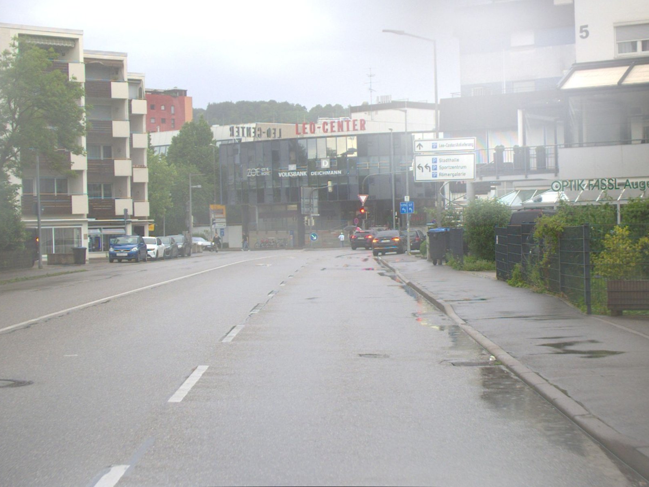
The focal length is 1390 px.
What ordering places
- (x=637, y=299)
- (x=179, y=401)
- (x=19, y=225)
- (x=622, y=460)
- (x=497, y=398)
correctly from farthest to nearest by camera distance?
(x=19, y=225)
(x=497, y=398)
(x=637, y=299)
(x=179, y=401)
(x=622, y=460)

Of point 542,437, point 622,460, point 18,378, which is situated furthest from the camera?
point 18,378

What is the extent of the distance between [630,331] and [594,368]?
4468 mm

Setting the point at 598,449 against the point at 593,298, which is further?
the point at 593,298

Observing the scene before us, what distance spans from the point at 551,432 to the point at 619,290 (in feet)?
37.9

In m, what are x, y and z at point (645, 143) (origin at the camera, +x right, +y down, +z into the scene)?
(11.99, -3.70, 52.10)

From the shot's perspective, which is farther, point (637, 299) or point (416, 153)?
point (416, 153)

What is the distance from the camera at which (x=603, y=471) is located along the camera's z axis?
864cm

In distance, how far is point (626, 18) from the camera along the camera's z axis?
5434 cm

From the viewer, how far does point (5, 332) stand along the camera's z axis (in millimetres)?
18624

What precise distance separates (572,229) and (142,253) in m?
55.8

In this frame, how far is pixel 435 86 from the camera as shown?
50113 millimetres

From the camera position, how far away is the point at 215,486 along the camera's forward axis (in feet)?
26.4

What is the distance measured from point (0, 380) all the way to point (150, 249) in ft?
214

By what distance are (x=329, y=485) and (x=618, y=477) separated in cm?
174

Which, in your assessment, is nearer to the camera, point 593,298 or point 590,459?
point 590,459

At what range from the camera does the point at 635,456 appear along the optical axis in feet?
28.3

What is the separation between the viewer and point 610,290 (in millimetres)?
22967

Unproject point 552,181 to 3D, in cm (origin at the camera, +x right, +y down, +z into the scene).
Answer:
(1005, -273, 6149)

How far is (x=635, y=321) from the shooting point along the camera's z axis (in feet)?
63.4

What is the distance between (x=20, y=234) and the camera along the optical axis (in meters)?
56.3

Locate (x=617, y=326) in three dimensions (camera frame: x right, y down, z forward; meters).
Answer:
(3.92, 1.09, 18.59)

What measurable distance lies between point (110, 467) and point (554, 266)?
17668 mm
